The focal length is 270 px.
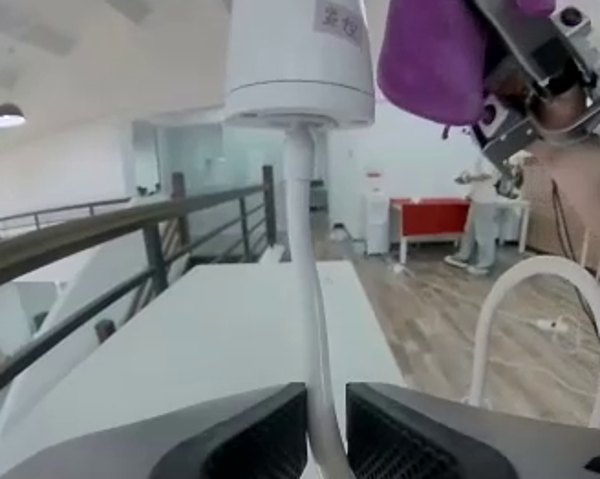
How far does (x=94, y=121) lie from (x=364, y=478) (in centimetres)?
583.8

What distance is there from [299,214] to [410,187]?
431.2 cm

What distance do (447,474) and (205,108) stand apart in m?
4.90

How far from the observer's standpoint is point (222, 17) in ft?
11.77

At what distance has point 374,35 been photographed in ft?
11.33

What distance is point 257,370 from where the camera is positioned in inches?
18.91

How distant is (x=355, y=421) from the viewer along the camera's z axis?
0.299 feet

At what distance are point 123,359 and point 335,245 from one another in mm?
4154

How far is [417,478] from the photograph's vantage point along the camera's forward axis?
6.0cm

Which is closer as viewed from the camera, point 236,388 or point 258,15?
point 258,15

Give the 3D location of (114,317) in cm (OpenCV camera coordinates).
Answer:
(-193.9, 78.6, 257.3)

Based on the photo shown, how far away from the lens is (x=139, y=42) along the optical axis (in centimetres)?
366.5

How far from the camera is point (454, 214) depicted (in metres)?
3.40

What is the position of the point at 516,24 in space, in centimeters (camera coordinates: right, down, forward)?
(11.0, -11.5, 9.9)

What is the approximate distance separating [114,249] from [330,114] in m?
3.31

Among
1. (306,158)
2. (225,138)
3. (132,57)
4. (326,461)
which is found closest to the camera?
(326,461)

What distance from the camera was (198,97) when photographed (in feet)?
13.29

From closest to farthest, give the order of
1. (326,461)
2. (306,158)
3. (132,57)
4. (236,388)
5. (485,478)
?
(485,478)
(326,461)
(306,158)
(236,388)
(132,57)

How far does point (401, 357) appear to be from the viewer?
68.84 inches

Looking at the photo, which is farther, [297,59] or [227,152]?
[227,152]

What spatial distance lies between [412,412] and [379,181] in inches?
165.34

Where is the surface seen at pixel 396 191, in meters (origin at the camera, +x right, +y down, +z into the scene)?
(1.447, -0.747, 4.022)

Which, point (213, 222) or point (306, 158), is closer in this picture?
point (306, 158)
